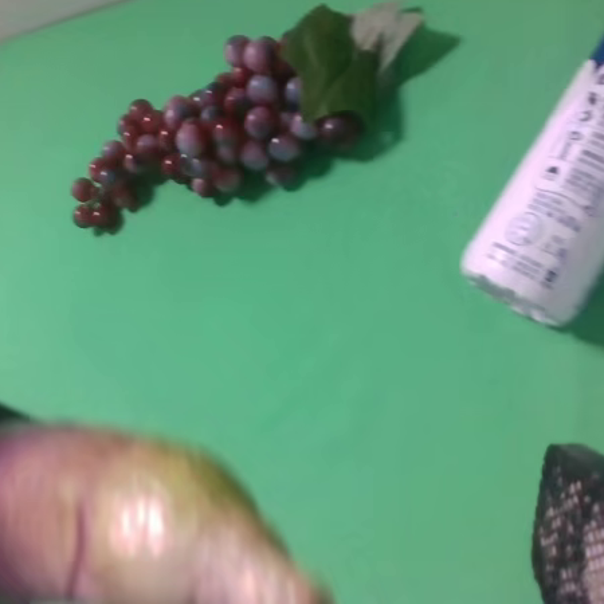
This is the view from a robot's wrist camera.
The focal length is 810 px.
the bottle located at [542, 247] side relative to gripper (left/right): right
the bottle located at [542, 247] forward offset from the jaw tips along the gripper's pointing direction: 7.8 in
